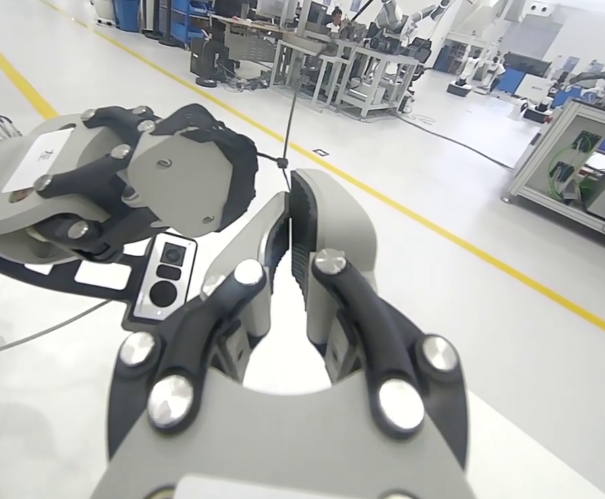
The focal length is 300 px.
Estimate the real-world distance between point 502,226 and point 468,15. Use m.
=> 4.77
in the picture how much farther away point 468,15 is than point 502,226
Use m.
=> 2.34
When you look at this picture and think about how far things are from the camera, which would you say is nearer, point 578,412 or point 551,16?
=> point 578,412
nearer the camera? point 572,266 or point 509,197
=> point 572,266
Find the real distance, not the image one, between point 509,197 and point 432,244. Use m.
=> 1.47
